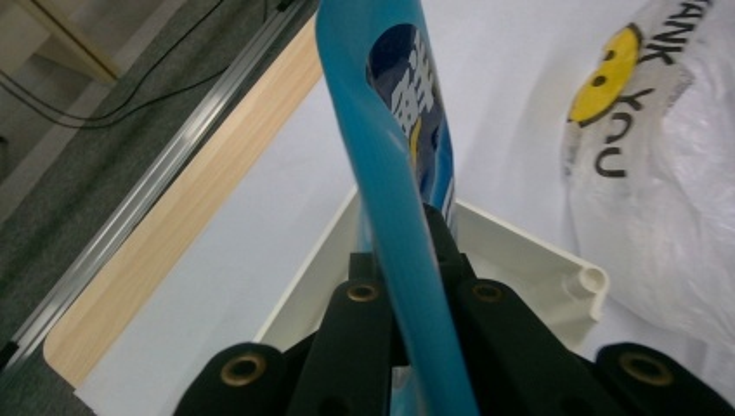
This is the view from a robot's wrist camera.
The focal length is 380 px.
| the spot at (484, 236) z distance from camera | 30 cm |
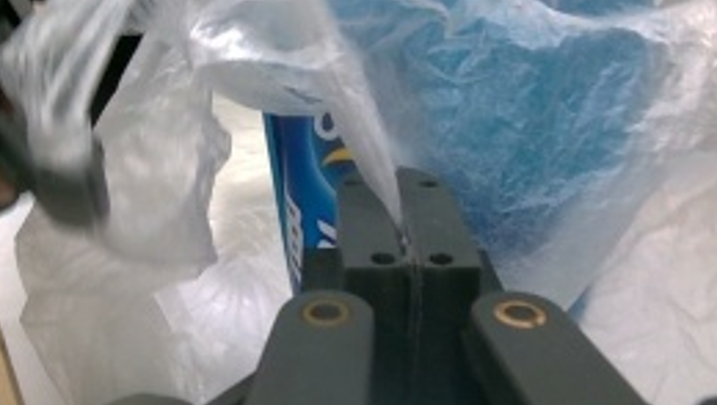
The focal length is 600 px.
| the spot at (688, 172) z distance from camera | 12 cm |
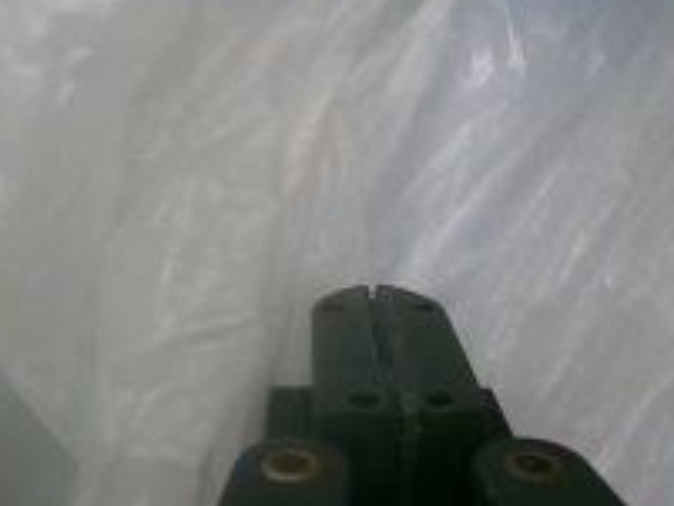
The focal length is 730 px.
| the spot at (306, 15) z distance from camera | 14 cm |
